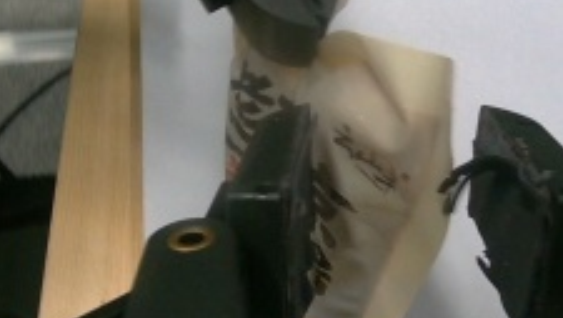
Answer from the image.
**Which one is deeper in the image, the spot at pixel x=98, y=71 or the spot at pixel x=258, y=294?**
The spot at pixel x=98, y=71.

**Could you tell me how far apart the spot at pixel x=38, y=186 and the spot at pixel x=51, y=21 really are? A rough figure will do.**
1132 millimetres.

**How much farther off is the spot at pixel x=406, y=6 than the spot at pixel x=118, y=269? A rough figure will do.**
106 millimetres.

**How far from the camera would you say the spot at pixel x=38, y=186 is? A rough figure will do.**
360 millimetres.

